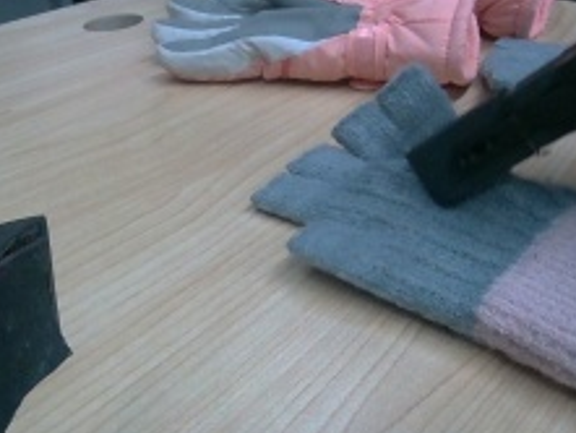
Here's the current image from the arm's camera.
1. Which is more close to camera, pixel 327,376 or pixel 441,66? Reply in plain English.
Pretty sure it's pixel 327,376.
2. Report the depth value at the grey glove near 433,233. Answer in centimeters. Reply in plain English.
Its depth is about 19.4 centimeters.
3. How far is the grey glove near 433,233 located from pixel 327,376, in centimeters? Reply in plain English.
6.4 centimeters
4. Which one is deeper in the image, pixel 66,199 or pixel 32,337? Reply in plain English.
Pixel 66,199, by depth.
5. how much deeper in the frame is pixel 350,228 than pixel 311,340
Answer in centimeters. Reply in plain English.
That's about 2.8 centimeters.
